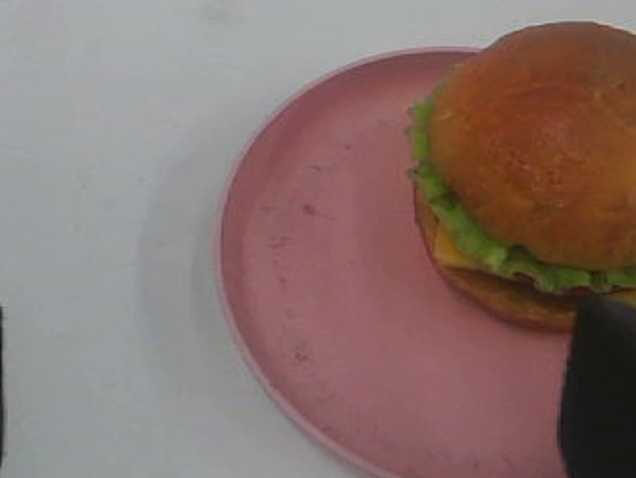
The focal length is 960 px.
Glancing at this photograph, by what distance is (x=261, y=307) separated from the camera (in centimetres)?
39.2

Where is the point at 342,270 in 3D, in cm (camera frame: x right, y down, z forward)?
(1.0, 1.3, 40.2)

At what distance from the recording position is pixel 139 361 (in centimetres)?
38.2

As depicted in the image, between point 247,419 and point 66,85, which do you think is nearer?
point 247,419

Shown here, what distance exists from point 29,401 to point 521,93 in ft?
0.706

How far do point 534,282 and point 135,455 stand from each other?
0.157 m

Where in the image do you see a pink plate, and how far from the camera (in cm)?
(324, 276), 40.1 cm

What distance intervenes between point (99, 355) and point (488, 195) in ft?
0.535

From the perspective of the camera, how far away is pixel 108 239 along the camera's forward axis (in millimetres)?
412

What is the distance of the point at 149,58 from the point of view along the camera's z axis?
0.471m

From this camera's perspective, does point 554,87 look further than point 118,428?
No

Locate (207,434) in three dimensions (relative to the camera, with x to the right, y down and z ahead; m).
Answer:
(-0.041, 0.072, 0.368)

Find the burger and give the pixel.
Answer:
(575,168)

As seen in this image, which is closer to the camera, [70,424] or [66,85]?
[70,424]

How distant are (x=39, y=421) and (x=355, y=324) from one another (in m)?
0.125

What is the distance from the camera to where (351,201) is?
42.1 centimetres

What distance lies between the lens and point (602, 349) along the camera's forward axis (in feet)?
0.368

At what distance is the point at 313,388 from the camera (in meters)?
0.374

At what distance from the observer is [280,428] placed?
36.9 centimetres
